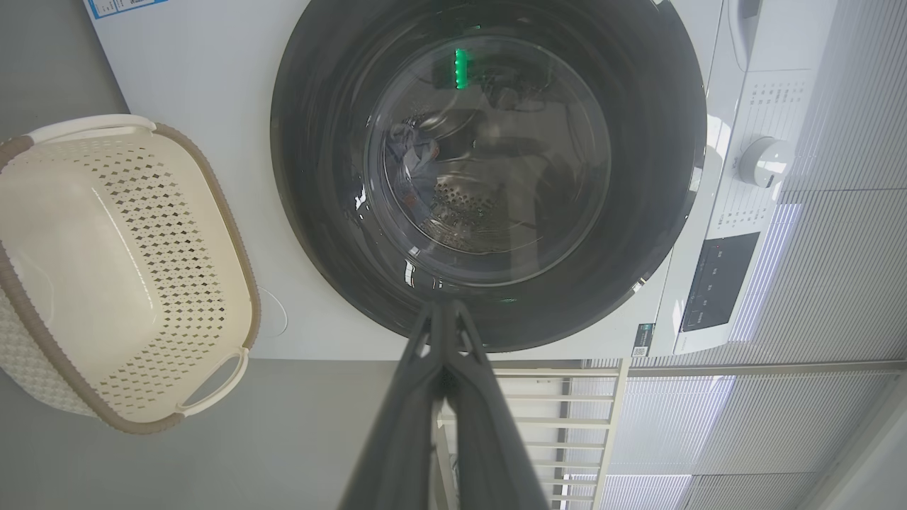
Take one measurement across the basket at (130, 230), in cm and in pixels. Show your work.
Physical span ≈ 29.3 cm
Edges: (130, 115), (130, 432)
Span in pixels = 432 - 115 = 317 px
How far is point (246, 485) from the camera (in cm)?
62.2
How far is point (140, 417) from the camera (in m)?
0.327
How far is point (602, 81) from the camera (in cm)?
35.5
